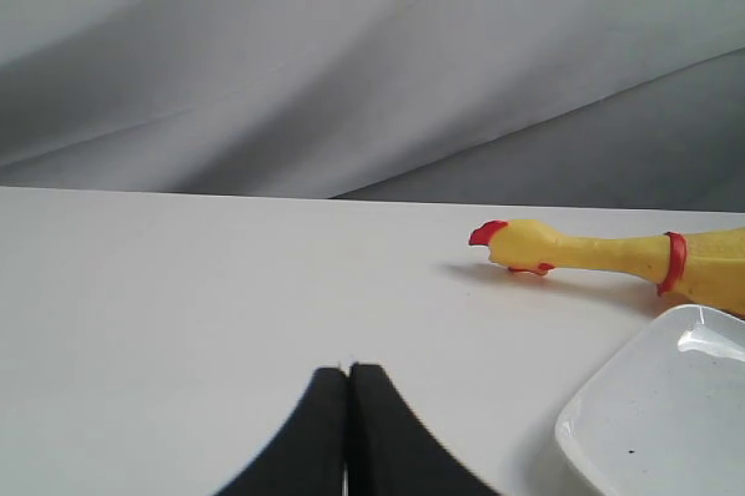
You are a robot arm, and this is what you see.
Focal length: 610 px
forward gap from fingertips along the gripper's axis to the plate located at (652, 430) = 0.223 m
fingertip-to-plate located at (652, 430) lateral offset = 0.189 m right
the chicken located at (699, 267) from gripper fingertips = 0.450 m
